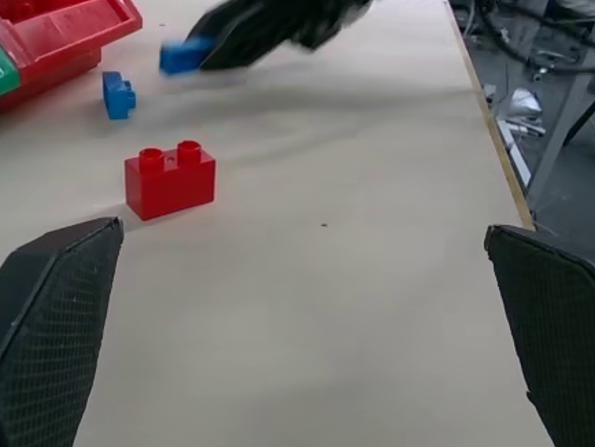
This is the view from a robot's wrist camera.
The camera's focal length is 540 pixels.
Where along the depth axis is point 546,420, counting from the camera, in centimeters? around 8.3 cm
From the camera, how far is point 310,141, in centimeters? around 27.9 cm
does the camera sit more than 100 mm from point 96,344 nope
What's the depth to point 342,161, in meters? around 0.266 m
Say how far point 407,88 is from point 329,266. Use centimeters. around 21.0 cm
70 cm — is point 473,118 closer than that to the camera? yep
